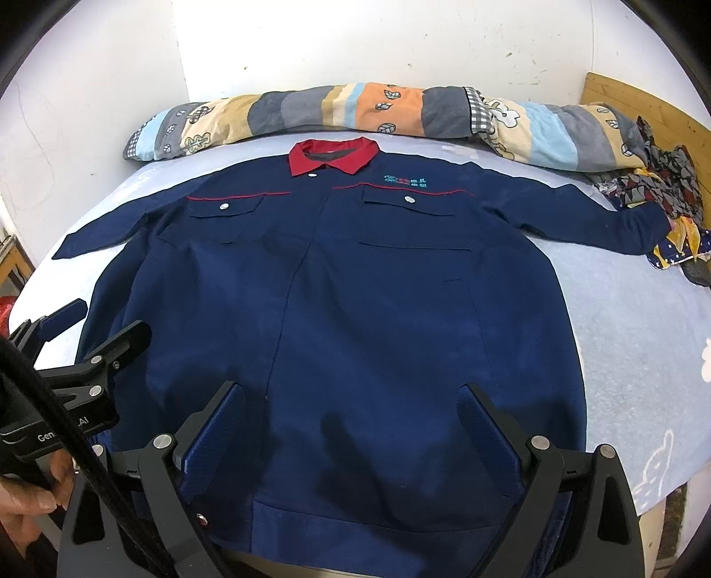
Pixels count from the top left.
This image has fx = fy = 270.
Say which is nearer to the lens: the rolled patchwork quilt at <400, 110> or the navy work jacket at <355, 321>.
The navy work jacket is the nearer one.
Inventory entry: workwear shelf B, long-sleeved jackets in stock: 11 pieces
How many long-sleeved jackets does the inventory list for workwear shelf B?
The inventory lists 11 pieces on workwear shelf B.
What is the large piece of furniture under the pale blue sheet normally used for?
Sleeping or resting
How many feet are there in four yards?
There are 12 feet in four yards.
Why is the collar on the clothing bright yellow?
The collar is actually red, not yellow.
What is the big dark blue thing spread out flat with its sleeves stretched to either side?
A work jacket
